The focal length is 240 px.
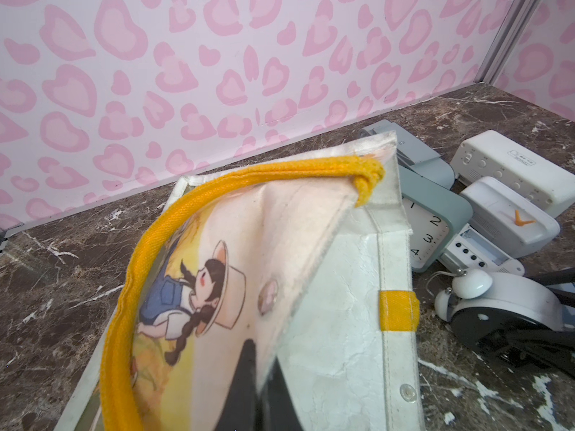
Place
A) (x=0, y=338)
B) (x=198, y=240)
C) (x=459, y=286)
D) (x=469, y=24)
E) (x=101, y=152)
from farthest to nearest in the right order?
1. (x=469, y=24)
2. (x=101, y=152)
3. (x=0, y=338)
4. (x=459, y=286)
5. (x=198, y=240)

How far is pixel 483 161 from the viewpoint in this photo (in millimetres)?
400

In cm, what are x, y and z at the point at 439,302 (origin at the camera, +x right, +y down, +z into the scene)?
(17.3, 9.5, 30.4)

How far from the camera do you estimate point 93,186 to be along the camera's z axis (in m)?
0.461

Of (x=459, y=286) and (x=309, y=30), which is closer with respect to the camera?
(x=459, y=286)

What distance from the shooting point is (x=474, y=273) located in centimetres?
26.8

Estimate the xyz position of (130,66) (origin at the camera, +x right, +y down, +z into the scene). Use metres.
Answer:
(-0.257, -0.228, 0.363)

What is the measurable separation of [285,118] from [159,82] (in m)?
0.263

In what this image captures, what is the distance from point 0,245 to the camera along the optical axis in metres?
0.415

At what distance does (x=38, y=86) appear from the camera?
327 mm

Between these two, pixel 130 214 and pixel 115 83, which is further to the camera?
pixel 130 214

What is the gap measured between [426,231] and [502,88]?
621 millimetres

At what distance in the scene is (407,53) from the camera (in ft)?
1.846

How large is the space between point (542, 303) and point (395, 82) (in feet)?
1.672

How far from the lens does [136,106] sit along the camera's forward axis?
401 millimetres

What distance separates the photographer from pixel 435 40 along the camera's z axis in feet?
1.868

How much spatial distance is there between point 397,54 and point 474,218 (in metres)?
0.379

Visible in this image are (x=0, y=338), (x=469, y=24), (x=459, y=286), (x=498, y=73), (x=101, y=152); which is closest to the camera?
(x=459, y=286)

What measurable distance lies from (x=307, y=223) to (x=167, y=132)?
45.9 centimetres

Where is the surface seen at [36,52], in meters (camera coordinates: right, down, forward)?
(-0.364, -0.222, 0.304)

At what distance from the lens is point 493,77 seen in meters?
0.677

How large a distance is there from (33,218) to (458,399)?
755 mm

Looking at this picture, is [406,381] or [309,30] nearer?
[406,381]
